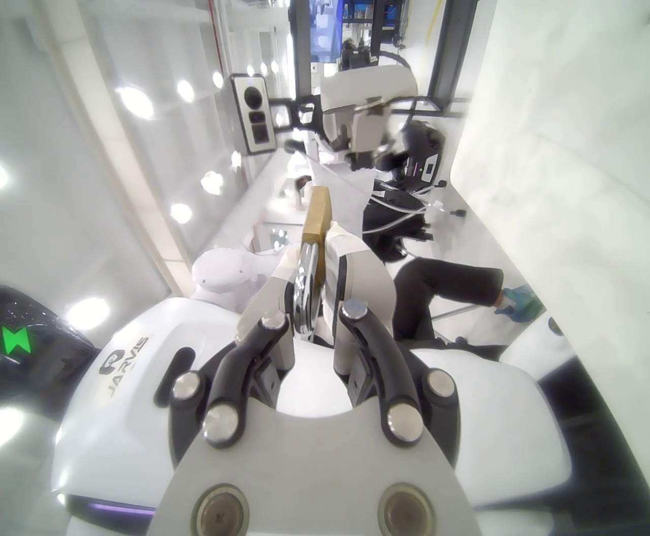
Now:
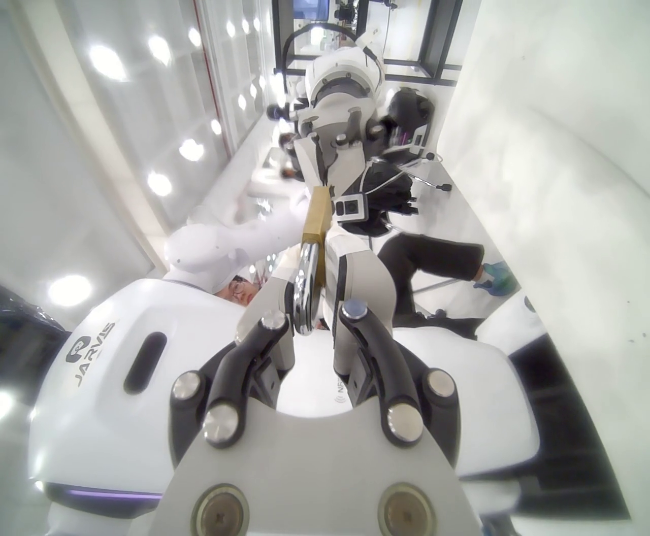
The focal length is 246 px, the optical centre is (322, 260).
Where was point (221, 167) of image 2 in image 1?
[239, 196]
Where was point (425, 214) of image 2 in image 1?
[440, 240]
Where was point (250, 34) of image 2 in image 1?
[268, 76]
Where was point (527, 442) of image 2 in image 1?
[558, 468]
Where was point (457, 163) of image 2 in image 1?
[470, 188]
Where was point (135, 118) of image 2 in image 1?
[162, 152]
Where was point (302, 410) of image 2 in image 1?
hidden
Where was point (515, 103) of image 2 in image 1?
[523, 131]
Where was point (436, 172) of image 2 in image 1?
[450, 199]
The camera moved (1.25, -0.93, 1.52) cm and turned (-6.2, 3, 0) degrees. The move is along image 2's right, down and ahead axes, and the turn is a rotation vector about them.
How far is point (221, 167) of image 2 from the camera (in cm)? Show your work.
Same point in image 1: (239, 196)
Lens distortion: small
Without the rotation = (239, 196) rotated by (6.2, -3, 0) degrees = (221, 165)
Parallax in y = 165 - 167 = -2 px, too small to triangulate
Depth: about 520.8 cm
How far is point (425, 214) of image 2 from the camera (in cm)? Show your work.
Same point in image 1: (440, 240)
Lens distortion: small
Without the rotation = (440, 240) rotated by (6.2, -3, 0) degrees = (426, 214)
Parallax in x = 426 - 425 = 1 px, too small to triangulate
Depth: about 202.3 cm
